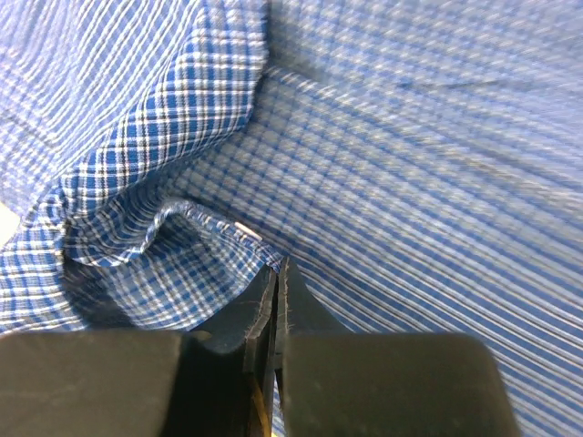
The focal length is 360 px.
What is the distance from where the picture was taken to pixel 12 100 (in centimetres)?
22.4

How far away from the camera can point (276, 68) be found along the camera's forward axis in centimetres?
17.0

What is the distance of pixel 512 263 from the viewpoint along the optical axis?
0.457 feet

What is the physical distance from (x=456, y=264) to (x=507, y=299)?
2.3 cm

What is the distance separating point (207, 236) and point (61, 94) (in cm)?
13.2

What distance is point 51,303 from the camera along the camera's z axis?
13.8 centimetres

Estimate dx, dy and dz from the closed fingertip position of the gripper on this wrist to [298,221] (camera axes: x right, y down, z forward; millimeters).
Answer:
(8, -19, 20)

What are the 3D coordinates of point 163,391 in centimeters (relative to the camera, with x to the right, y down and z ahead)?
(-1.1, 1.5, 3.1)

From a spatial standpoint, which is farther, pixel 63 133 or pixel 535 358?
pixel 63 133

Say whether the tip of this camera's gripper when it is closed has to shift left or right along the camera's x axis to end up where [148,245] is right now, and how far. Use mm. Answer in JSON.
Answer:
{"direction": "left", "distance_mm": 57}

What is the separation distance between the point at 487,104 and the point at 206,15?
11.6 cm

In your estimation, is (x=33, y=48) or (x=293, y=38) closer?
(x=293, y=38)

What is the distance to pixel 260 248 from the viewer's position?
15.7cm

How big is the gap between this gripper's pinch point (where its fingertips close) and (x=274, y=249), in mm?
13

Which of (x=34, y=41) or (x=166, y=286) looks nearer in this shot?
(x=166, y=286)

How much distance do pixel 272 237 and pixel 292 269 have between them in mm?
48

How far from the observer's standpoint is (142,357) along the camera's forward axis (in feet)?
0.107

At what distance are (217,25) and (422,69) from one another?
85 millimetres

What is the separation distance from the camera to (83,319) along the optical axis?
0.473 feet

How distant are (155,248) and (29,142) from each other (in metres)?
0.130

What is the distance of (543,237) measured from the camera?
0.443 ft

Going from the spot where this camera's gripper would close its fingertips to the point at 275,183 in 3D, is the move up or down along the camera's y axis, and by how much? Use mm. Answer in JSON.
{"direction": "up", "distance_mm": 37}

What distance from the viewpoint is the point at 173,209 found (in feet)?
0.534

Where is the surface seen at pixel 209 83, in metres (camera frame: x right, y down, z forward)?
(-0.033, -0.053, 0.139)

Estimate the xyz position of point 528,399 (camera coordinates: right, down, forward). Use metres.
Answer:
(0.093, 0.071, 0.141)
